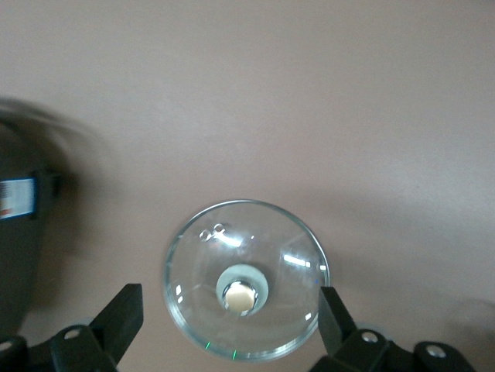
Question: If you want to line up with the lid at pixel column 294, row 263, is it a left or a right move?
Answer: Right, that's it.

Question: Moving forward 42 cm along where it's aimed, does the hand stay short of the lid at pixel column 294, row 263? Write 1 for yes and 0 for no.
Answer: 0

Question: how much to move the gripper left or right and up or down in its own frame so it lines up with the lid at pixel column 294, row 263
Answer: You'd move 7.3 cm to the right and 6.6 cm down.

